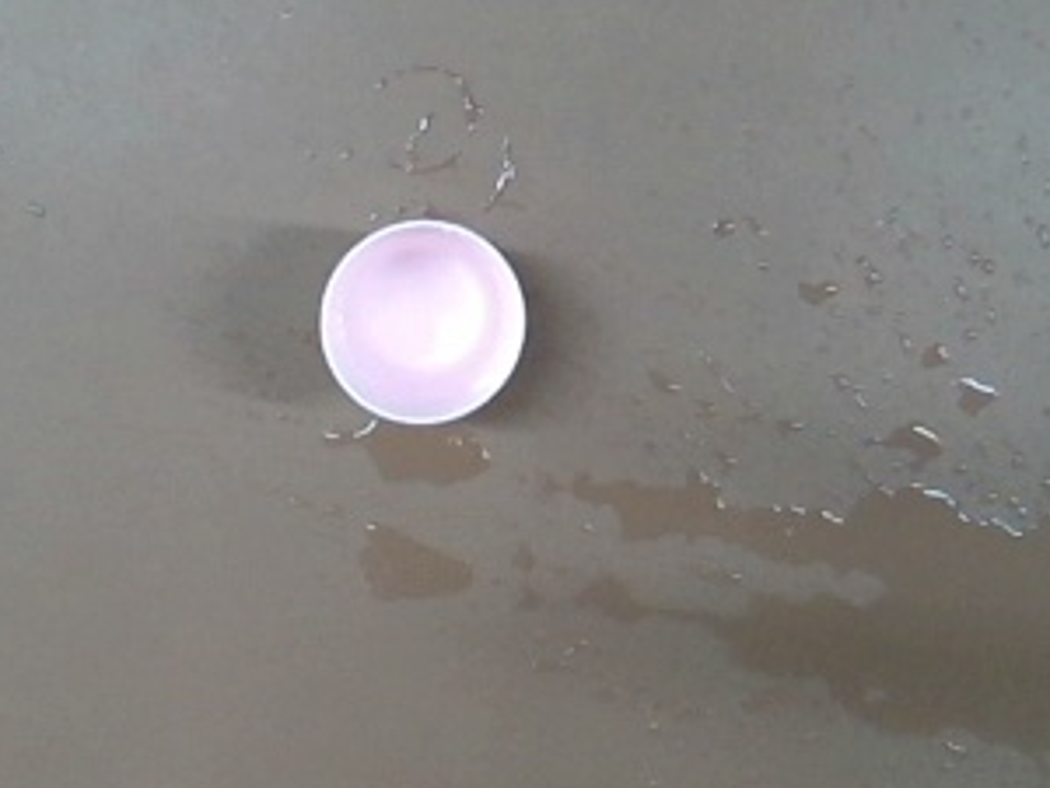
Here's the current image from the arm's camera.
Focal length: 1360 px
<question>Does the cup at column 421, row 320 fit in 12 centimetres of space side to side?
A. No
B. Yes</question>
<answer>B</answer>
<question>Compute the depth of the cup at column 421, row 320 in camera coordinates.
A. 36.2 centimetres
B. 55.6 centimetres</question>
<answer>B</answer>
